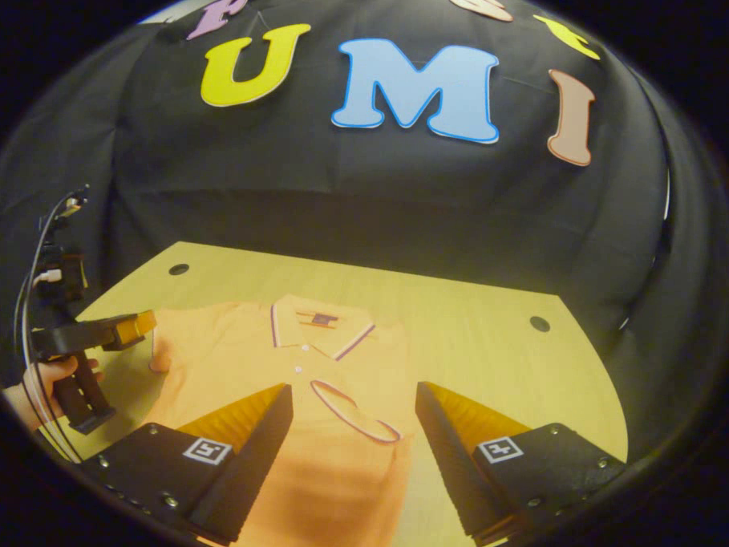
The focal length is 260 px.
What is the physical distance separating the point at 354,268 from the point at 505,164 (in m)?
0.427

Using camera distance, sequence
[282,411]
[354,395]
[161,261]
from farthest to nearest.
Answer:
[161,261] > [354,395] > [282,411]

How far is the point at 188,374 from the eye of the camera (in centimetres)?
26.0

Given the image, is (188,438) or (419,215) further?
(419,215)

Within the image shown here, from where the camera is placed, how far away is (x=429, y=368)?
1.123 feet

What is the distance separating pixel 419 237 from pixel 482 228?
145 mm

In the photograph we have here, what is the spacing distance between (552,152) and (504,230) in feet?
0.831

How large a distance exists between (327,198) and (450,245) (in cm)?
29.1

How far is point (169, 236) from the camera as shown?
2.021 ft

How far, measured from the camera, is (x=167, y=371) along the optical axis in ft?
0.850

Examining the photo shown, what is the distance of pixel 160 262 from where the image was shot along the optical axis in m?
0.495

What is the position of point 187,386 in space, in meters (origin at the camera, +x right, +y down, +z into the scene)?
(-0.228, 0.166, 0.242)

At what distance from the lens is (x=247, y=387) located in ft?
0.890

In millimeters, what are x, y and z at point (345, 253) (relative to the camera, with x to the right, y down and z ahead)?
(-44, -53, 582)

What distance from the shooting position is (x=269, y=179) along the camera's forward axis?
1.704 ft

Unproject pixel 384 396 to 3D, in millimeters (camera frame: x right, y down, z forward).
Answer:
(25, 165, 273)

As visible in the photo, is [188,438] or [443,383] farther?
[443,383]

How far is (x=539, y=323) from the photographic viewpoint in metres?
0.442

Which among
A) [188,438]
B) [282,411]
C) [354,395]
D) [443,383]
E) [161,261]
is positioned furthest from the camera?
[161,261]

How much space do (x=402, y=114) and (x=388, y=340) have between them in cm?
48.2

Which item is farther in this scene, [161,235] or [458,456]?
[161,235]

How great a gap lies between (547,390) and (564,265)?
0.393m

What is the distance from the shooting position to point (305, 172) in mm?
506
